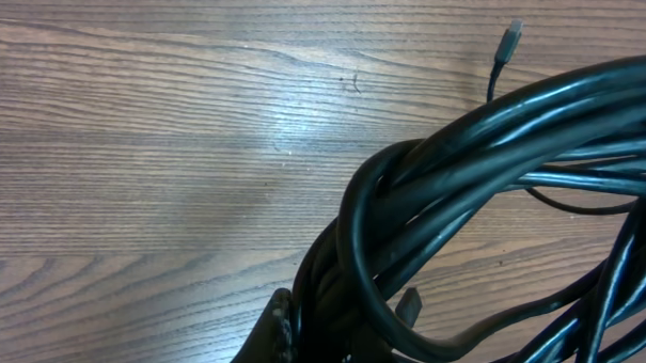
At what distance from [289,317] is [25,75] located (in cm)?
27.6

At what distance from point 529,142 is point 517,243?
309 millimetres

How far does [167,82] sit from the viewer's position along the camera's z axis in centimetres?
25.7

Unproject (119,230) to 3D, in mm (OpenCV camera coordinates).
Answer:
(-152, 36, 257)

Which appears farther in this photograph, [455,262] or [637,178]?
[455,262]

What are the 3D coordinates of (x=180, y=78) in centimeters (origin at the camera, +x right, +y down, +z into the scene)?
(-10.6, -7.7, 25.9)

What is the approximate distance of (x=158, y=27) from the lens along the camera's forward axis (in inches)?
9.99

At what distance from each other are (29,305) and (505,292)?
397 mm

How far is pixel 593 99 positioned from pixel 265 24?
249 mm

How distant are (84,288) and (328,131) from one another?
219 mm

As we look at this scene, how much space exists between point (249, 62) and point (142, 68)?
3.03 inches

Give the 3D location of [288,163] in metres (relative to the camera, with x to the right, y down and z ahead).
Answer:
(-0.027, -0.014, 0.280)

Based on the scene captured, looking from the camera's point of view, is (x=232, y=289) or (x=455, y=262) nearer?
(x=232, y=289)

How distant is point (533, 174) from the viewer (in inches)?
2.83

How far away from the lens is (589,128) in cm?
6.6

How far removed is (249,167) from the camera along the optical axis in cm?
27.3

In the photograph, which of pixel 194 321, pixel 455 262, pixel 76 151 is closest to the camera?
pixel 76 151

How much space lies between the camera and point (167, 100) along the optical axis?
0.847 ft

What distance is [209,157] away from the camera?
0.876 feet

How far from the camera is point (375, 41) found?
0.29 metres

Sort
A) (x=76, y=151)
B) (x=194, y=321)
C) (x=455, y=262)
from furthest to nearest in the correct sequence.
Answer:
(x=455, y=262), (x=194, y=321), (x=76, y=151)

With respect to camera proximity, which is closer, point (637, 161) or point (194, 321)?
point (637, 161)

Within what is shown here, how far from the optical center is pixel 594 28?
332 millimetres
